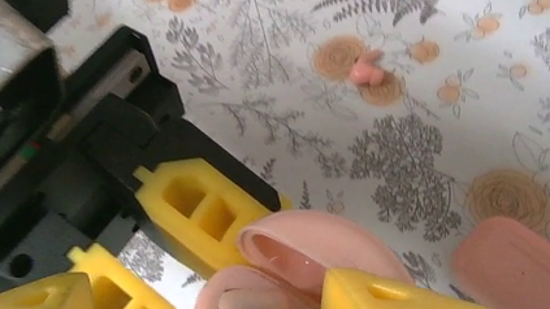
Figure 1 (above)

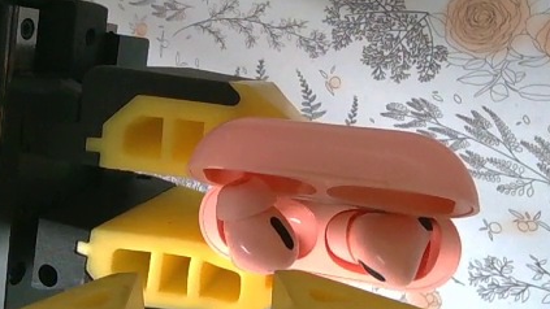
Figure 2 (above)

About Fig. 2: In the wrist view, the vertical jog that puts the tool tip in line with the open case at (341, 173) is 2 cm up.
